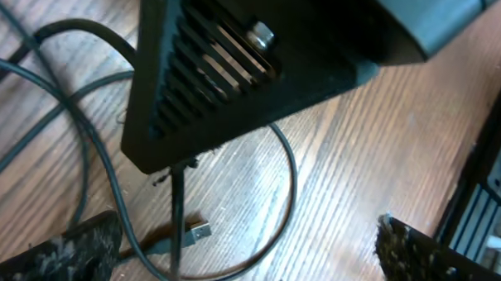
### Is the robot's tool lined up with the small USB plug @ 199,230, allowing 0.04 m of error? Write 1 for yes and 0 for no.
0

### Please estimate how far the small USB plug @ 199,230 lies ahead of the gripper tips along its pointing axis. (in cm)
7.0

